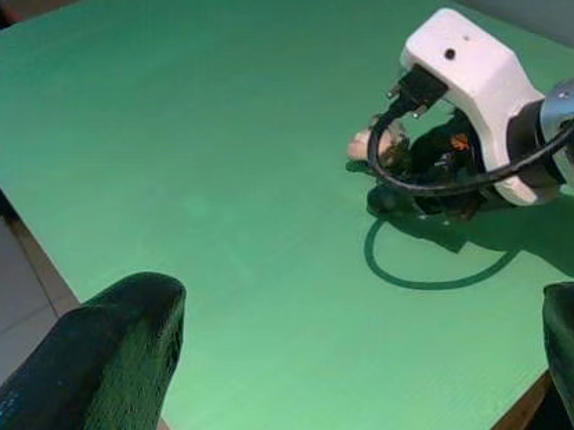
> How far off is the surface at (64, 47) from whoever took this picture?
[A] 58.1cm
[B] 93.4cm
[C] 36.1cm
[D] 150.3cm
[A]
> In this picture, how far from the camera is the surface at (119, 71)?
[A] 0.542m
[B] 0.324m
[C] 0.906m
[A]
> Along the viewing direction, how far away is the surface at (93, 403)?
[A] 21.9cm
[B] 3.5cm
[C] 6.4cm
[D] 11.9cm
[C]
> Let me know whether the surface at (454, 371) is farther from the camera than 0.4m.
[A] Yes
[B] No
[B]
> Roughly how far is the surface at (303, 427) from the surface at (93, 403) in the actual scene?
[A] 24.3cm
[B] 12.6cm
[A]
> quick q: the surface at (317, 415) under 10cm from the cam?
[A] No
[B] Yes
[A]
